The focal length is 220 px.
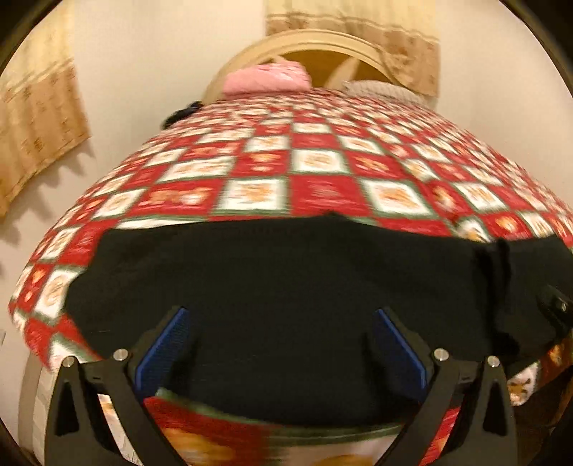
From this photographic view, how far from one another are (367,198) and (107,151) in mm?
1706

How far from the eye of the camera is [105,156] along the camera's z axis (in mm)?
1096

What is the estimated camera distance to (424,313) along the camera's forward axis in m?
0.126

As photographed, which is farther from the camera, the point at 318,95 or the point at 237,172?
the point at 318,95

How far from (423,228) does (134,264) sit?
0.990 ft

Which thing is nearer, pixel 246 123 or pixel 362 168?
pixel 362 168

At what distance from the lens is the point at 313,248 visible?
0.175 m

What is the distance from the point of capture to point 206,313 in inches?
5.48

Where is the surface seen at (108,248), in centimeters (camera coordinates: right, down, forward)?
(-18.7, 0.5, 18.7)

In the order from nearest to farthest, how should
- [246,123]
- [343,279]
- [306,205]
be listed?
[343,279]
[306,205]
[246,123]

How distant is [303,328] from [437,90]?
226.2 centimetres

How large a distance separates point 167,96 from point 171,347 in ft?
7.328

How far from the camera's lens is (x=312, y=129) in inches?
18.00

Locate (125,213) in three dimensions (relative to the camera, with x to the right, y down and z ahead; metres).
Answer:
(-0.240, -0.048, 0.279)

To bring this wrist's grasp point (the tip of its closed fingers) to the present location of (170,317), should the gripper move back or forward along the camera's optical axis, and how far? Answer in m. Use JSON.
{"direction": "back", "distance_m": 0.036}

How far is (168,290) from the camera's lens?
0.499 ft

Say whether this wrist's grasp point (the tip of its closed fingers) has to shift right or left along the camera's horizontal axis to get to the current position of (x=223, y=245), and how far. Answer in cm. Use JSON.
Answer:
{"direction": "left", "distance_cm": 4.7}

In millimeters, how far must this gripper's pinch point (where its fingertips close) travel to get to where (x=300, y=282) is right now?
29

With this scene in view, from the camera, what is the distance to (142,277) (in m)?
0.160

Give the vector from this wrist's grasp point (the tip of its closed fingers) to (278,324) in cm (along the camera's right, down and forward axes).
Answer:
(0.0, 1.6, 0.1)

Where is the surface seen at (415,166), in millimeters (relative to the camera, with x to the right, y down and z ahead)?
(247, -142, 326)

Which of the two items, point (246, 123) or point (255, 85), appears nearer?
point (246, 123)

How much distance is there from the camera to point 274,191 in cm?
27.8

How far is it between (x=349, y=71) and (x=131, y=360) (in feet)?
6.498

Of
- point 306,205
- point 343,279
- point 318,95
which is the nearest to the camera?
point 343,279

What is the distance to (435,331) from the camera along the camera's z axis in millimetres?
113

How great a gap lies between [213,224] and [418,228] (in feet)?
0.717
